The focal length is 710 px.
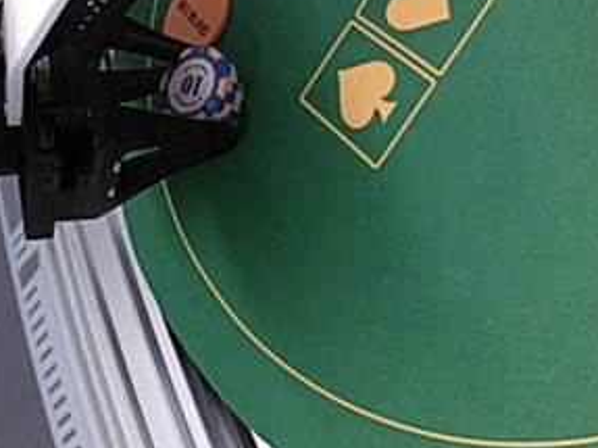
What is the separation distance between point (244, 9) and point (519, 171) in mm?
172

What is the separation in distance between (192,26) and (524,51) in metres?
0.19

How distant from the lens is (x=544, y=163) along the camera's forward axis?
0.782 ft

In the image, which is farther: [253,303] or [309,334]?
[253,303]

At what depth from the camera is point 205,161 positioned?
13.26 inches

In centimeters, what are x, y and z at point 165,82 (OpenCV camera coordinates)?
(-6.3, -6.7, 32.8)

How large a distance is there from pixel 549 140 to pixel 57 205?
0.20 m

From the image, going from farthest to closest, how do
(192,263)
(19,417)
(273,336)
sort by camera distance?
(19,417) → (192,263) → (273,336)

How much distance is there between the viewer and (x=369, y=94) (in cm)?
29.0

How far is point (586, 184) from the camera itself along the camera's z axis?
22.8 cm

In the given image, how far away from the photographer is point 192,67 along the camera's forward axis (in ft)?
1.06

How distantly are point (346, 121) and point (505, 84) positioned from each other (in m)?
0.07

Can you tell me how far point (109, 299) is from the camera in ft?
1.28

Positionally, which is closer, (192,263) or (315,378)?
(315,378)

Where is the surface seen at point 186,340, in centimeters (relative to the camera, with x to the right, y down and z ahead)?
(-5.5, 5.7, 34.2)

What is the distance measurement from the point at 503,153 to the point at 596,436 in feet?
0.34

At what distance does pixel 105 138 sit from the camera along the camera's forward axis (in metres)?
0.28

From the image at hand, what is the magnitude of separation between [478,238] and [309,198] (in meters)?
0.08

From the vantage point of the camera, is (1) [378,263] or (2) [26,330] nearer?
(1) [378,263]

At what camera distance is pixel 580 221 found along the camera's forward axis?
22.8 centimetres

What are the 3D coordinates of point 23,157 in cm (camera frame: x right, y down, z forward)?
(-10.9, -2.5, 26.6)

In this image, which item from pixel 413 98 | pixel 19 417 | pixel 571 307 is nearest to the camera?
pixel 571 307

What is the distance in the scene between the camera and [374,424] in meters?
0.27
